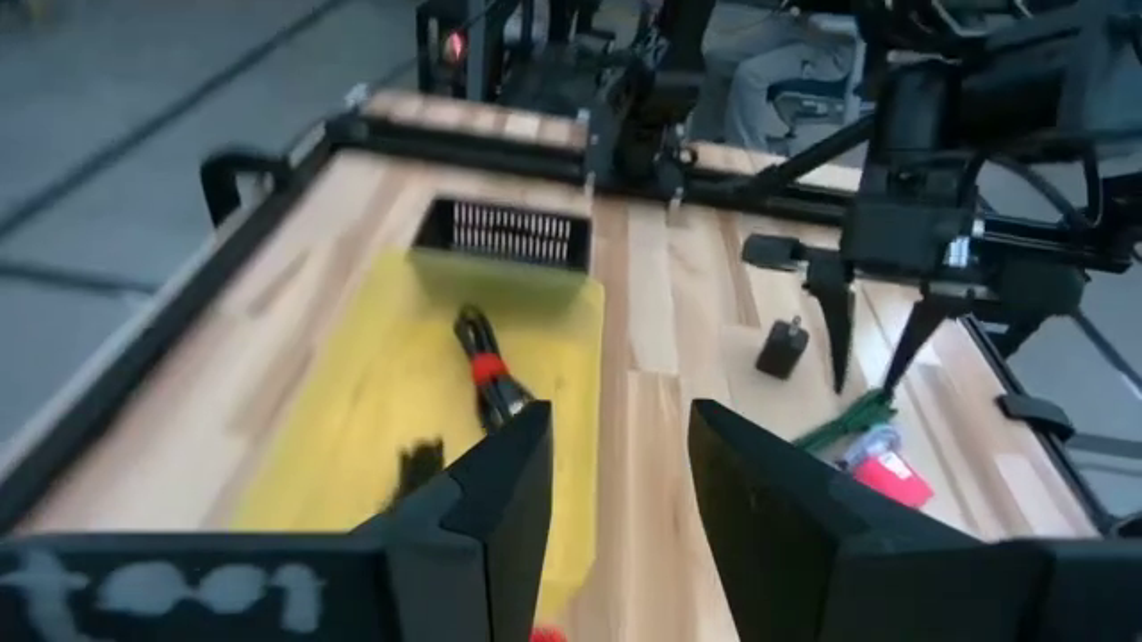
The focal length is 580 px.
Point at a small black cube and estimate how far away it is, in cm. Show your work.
Position in the image: (782, 348)
Endpoints: (771, 372), (799, 317)
Size in pixels = √((799 − 771)² + (372 − 317)²) = 62 px
True size ≈ 5.4 cm
Depth = focal length × true size / size in pixels = 580 × 5.4 / 62 = 50.5 cm
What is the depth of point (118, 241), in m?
1.791
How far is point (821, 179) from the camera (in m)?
0.814
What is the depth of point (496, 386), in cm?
43.1
